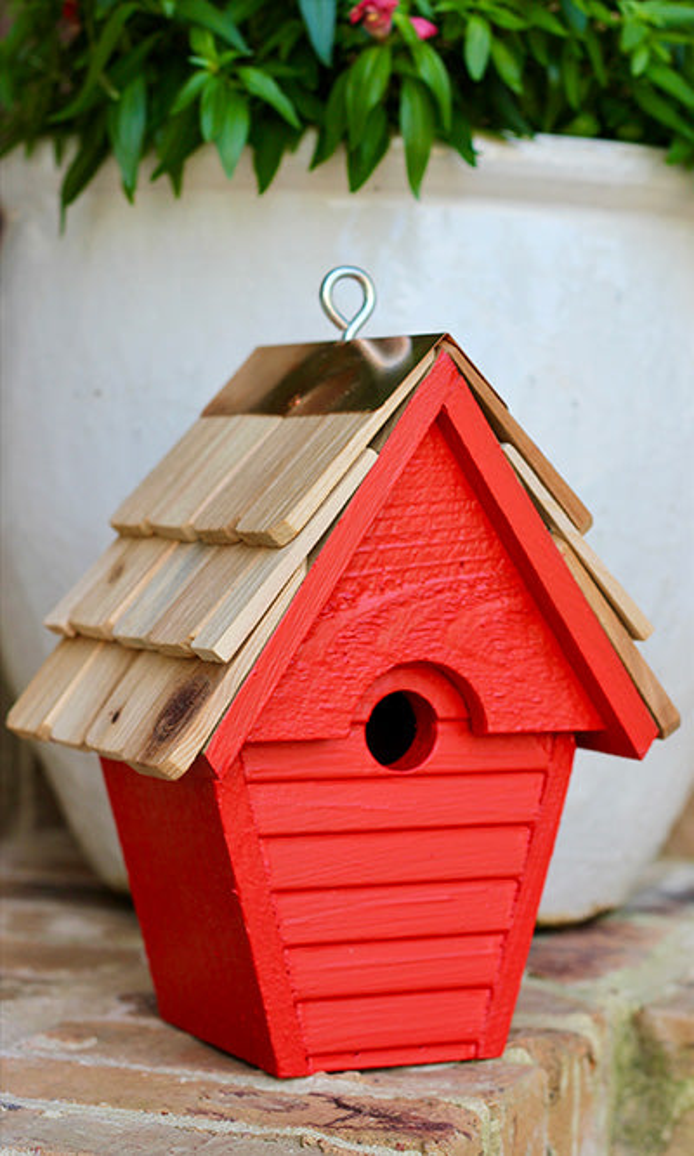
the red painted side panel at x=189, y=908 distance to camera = 80.9 centimetres.
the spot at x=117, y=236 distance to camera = 97.2 centimetres.
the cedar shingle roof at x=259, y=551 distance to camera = 75.1 centimetres.
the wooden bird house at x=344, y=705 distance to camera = 76.3 centimetres.
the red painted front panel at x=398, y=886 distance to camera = 79.2 centimetres.
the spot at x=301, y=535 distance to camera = 73.8 centimetres.
